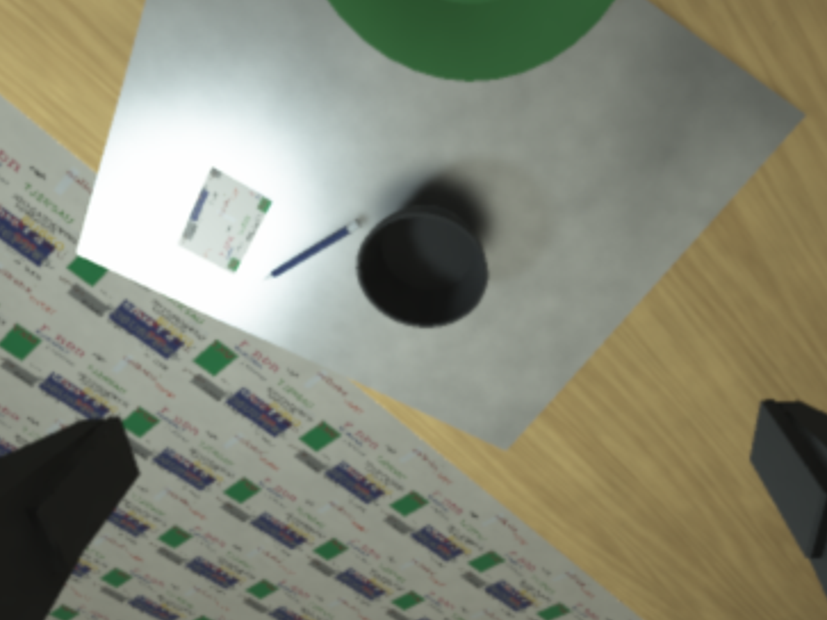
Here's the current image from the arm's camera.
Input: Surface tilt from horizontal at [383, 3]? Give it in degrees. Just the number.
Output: 13
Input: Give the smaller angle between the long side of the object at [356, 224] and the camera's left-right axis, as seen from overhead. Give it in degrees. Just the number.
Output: 35
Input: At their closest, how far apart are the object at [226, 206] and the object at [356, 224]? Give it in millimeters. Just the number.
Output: 21
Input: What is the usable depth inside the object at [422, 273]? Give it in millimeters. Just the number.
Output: 38
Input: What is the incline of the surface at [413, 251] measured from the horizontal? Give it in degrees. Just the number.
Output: 0
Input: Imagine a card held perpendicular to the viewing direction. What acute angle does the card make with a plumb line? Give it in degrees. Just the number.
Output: 56
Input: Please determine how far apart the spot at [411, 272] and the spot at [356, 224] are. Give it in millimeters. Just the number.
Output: 61
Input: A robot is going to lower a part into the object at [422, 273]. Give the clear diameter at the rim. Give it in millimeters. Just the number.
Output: 96
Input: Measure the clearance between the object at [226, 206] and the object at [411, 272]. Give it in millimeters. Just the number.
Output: 85
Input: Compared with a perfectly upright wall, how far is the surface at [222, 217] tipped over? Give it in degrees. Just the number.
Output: 90
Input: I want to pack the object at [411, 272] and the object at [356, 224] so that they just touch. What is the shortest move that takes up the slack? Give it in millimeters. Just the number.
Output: 15
